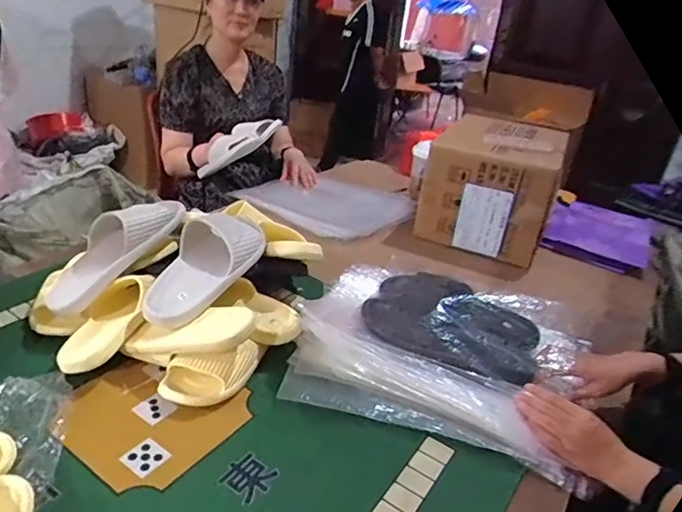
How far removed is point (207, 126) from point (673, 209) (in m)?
2.14

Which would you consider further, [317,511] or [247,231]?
[247,231]

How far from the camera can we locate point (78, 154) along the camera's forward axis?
8.237ft

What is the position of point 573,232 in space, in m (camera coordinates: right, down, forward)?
(0.594, -0.060, 1.322)

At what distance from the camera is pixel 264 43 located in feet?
8.23

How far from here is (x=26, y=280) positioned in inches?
34.35

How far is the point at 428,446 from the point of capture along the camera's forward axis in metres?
0.68

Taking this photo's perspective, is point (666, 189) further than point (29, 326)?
Yes

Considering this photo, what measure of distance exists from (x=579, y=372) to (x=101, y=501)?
65.6cm

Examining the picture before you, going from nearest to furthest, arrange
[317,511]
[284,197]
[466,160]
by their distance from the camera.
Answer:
[317,511] → [466,160] → [284,197]

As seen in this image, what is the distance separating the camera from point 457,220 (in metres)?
1.22

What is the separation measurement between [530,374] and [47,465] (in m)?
0.64

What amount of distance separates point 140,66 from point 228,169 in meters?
1.33

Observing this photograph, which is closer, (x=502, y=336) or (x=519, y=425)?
(x=519, y=425)

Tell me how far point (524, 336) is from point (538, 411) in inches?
6.09

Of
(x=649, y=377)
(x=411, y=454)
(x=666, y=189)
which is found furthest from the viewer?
(x=666, y=189)

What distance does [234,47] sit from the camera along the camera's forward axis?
155.0 cm

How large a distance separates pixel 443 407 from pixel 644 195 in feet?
7.05

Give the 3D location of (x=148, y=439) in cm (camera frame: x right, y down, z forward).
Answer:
(-24.2, 23.0, 65.2)

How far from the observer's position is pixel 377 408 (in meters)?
0.71

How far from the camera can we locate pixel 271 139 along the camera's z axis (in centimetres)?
167.0

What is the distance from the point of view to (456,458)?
2.190 ft

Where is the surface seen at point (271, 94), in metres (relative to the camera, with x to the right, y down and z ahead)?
(-0.222, -0.515, 1.650)
